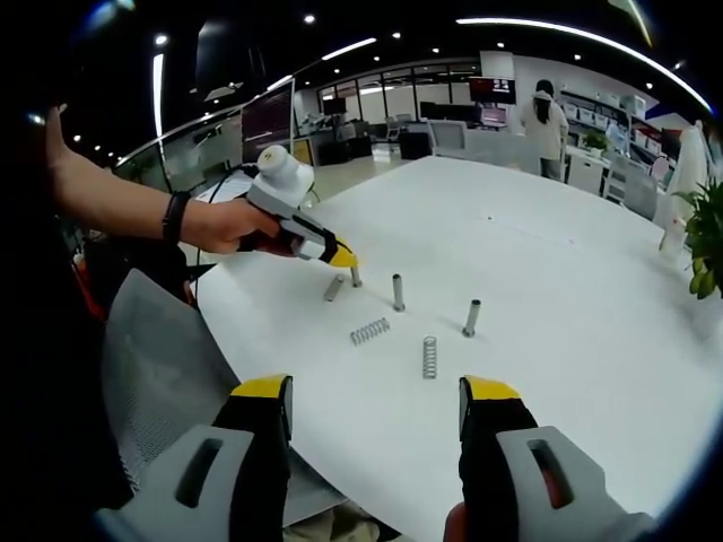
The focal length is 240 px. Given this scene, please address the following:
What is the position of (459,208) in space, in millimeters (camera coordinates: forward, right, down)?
(576, 231, -176)

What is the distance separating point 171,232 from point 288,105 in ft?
1.465

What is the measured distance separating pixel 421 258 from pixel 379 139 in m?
5.494

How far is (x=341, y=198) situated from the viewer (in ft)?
2.407

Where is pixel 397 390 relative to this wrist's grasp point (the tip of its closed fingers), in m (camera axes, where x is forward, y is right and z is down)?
(0.118, 0.026, 0.065)

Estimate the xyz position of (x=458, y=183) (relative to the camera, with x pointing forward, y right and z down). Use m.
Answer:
(0.734, 0.298, -0.315)

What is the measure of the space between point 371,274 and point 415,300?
0.320 ft

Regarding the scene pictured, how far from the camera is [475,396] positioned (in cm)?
8.2

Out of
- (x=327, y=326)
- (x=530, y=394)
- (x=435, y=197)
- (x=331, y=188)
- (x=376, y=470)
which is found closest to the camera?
(x=376, y=470)

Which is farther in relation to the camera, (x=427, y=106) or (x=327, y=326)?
(x=427, y=106)

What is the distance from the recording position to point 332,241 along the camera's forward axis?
31.7cm

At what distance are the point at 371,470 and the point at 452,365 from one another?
15.0cm

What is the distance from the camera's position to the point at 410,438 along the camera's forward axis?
19.7 cm

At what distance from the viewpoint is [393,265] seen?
41.9cm

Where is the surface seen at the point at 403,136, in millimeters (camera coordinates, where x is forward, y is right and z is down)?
(4157, 668, -2789)

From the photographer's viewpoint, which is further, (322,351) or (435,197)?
(435,197)

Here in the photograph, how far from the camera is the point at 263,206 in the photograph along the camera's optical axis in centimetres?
25.0

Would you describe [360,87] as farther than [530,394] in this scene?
Yes

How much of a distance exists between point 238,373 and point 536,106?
8.813 feet

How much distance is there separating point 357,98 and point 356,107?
0.880 ft

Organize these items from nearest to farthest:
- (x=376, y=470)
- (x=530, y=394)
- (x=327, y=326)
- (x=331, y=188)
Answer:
(x=376, y=470) < (x=530, y=394) < (x=327, y=326) < (x=331, y=188)

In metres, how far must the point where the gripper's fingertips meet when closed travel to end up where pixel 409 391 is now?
0.138

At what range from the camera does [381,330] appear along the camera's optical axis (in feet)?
1.028

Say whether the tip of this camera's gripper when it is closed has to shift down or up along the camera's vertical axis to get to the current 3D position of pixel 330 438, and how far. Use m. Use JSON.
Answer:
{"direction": "down", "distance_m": 0.108}

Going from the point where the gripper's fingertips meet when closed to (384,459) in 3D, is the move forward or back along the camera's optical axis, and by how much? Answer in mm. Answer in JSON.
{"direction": "forward", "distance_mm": 58}

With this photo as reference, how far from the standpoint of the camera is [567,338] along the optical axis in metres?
0.242

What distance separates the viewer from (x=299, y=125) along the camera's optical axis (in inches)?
184.18
